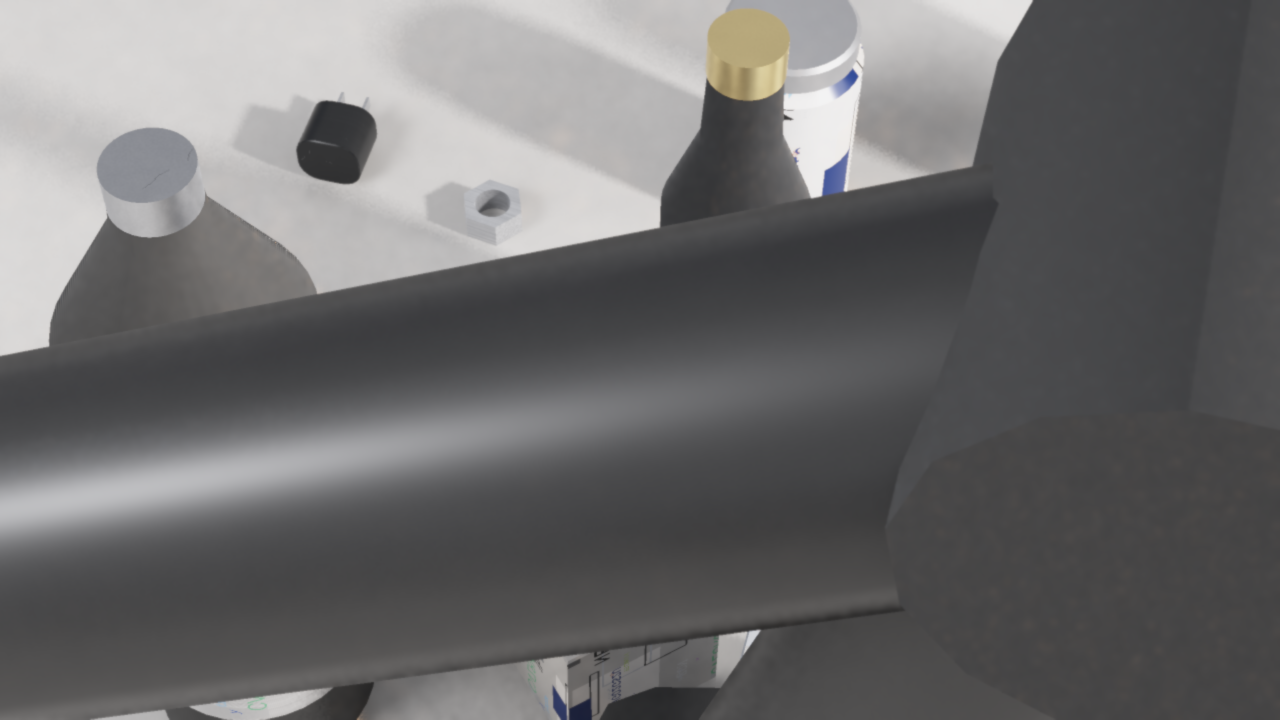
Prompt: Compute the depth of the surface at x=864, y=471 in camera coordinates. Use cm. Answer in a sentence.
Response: Its depth is about 41.5 cm.

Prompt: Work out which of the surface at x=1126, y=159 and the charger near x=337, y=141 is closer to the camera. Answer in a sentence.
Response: The surface at x=1126, y=159 is closer to the camera.

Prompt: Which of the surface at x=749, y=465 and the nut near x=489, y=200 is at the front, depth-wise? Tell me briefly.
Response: The surface at x=749, y=465, it seems.

